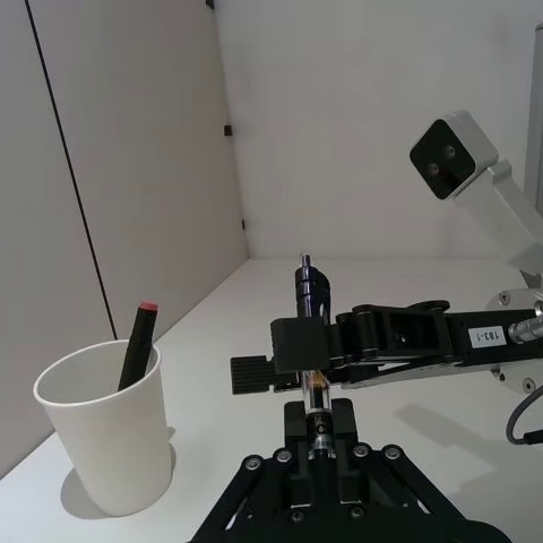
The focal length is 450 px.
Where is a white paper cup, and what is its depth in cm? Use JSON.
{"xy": [112, 432], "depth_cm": 29.8}
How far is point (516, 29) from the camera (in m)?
0.66
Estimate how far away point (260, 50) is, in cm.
74.5
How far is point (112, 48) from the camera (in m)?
0.51
